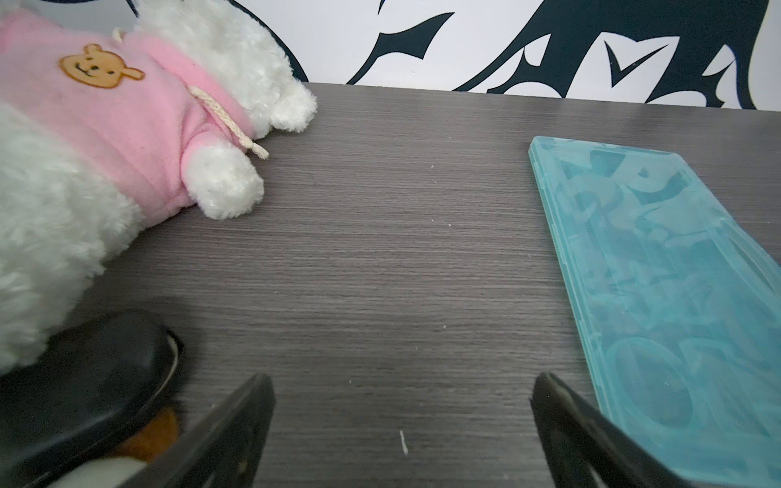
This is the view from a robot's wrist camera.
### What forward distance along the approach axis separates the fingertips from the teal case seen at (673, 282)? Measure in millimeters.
105 millimeters

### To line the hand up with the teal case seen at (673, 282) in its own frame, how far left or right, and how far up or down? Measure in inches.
right by 8.2 inches / down by 1.3 inches

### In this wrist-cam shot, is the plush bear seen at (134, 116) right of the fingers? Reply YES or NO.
NO

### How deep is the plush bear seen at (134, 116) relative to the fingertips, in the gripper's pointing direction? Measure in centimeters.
12.9 centimeters

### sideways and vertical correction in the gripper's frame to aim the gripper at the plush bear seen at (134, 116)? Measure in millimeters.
left by 169 millimeters / up by 74 millimeters

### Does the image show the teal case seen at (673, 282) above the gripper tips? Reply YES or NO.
YES

